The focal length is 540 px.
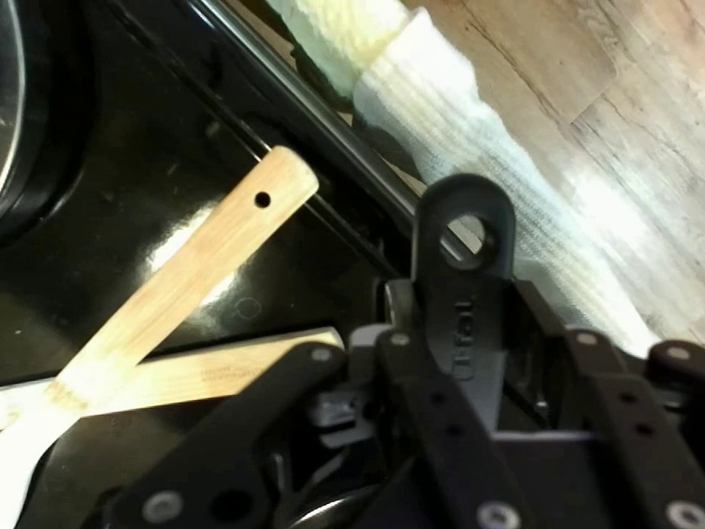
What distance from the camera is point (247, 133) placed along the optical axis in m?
0.235

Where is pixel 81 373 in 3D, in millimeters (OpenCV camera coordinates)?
(-120, 48, 242)

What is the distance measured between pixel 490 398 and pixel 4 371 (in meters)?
0.232

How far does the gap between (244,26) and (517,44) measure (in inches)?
41.17

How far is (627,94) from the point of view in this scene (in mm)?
1159

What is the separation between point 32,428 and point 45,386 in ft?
0.065

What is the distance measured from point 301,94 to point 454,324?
132mm

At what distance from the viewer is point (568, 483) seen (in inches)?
3.33

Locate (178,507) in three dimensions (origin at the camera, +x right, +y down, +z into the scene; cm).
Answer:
(-2.5, 3.5, 7.9)

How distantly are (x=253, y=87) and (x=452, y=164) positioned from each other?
129mm

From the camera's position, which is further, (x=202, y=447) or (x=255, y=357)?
(x=255, y=357)

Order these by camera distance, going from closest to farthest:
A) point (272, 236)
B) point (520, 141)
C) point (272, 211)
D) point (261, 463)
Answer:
1. point (261, 463)
2. point (272, 211)
3. point (272, 236)
4. point (520, 141)

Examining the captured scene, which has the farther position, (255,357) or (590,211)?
(590,211)

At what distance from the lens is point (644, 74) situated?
3.767 ft

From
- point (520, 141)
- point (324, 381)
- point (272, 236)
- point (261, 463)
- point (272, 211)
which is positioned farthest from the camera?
point (520, 141)

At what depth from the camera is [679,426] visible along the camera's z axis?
116 mm

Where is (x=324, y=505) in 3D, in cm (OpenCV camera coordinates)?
(-1.5, 12.6, 28.1)

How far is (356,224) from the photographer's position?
24.6cm

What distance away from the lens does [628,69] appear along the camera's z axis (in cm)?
114.5

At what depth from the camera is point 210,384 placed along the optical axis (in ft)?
0.827

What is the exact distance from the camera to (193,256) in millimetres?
226

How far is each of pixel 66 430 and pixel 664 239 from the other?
4.363 feet

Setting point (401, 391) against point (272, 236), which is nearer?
point (401, 391)
